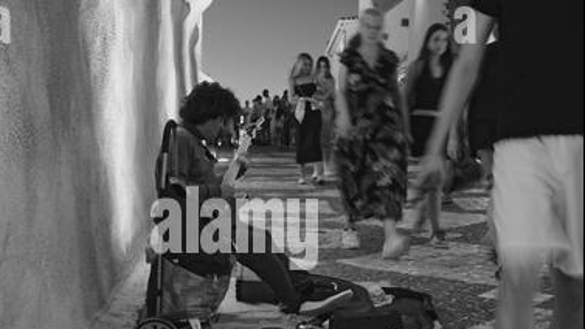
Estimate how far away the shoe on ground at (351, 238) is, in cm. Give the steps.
Edges: (350, 228), (350, 249)
Actual size ≈ 17.0 cm
Size in pixels = 249 − 228 = 21 px
Focal length ≈ 860 px
Depth = focal length × actual size ÷ size in pixels = 860 × 17.0 ÷ 21 = 696.2 cm
